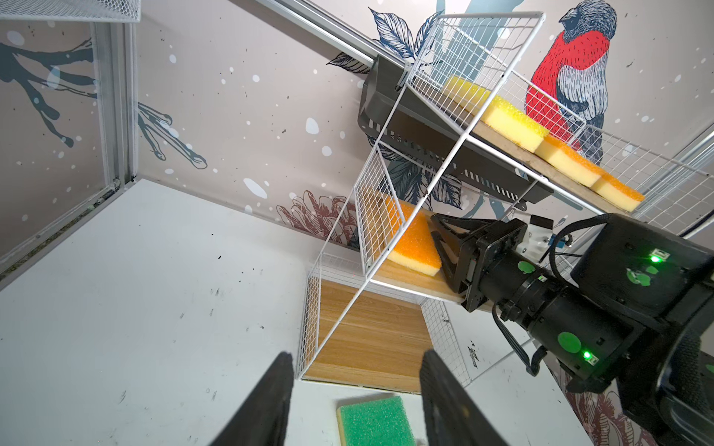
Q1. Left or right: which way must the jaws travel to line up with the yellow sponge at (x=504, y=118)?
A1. Right, no doubt.

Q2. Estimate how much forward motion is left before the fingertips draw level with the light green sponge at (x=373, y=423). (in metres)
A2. Looks like 0.150 metres.

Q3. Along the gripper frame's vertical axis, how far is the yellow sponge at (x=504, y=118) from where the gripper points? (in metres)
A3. Shift 0.061 metres up.

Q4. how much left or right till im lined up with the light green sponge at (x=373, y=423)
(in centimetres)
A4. It comes to 3.0 centimetres right.

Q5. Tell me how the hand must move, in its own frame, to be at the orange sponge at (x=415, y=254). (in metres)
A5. It's 0.075 metres right, 0.086 metres down and 0.191 metres forward in the gripper's frame.

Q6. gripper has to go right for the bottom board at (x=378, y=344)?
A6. yes

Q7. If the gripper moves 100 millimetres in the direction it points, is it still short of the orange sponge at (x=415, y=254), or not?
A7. yes

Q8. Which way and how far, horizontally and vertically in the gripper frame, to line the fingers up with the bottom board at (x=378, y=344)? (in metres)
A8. The in-plane displacement from the gripper axis to the bottom board at (x=378, y=344) amounts to 0.049 metres right and 0.344 metres down.

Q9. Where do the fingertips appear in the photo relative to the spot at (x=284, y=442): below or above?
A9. The fingertips appear above the spot at (x=284, y=442) in the photo.

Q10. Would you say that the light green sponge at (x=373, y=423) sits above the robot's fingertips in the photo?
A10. No.

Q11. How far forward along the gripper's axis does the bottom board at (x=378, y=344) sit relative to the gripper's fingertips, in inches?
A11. Estimated 10.9 inches.

